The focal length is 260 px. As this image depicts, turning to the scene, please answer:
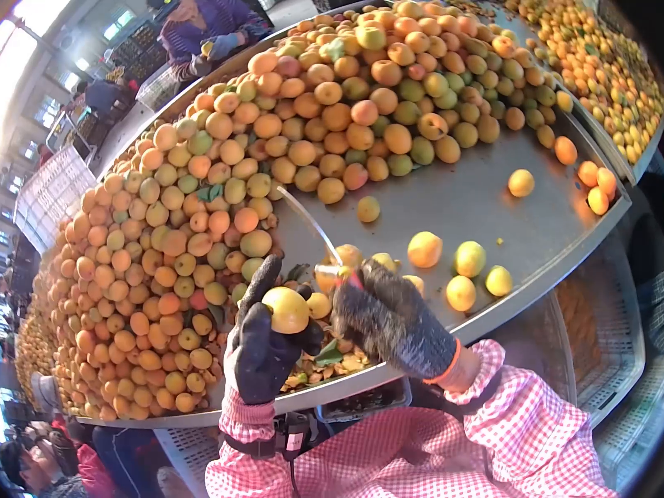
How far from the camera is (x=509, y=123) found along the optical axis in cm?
37.3

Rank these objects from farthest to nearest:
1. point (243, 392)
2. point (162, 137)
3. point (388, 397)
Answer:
point (388, 397) > point (162, 137) > point (243, 392)

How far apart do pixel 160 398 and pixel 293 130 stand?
596mm

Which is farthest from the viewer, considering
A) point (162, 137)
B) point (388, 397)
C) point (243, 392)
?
point (388, 397)

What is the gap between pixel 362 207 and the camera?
402 mm

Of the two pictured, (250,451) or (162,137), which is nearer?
(250,451)

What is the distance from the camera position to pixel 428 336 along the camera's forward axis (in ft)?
0.571

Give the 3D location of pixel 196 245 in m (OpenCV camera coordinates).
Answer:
(-0.248, -0.008, 0.421)

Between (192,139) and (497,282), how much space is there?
572 mm

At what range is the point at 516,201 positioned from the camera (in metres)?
0.361

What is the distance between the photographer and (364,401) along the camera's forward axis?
60.0 centimetres

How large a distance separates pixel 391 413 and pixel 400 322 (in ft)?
1.069

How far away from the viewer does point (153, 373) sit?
0.385 meters

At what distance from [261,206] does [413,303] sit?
0.355 meters

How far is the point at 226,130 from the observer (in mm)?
416

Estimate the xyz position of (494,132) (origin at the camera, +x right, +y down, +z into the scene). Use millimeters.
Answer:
(305, -217, 367)

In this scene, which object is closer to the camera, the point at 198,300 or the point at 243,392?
the point at 243,392

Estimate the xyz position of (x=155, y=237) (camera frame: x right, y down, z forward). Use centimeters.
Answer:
(-34.0, -2.5, 40.9)

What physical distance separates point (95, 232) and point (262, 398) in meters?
0.460

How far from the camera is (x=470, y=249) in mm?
323

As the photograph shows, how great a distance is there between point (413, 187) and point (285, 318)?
12.73 inches

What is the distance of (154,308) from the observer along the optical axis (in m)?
0.394
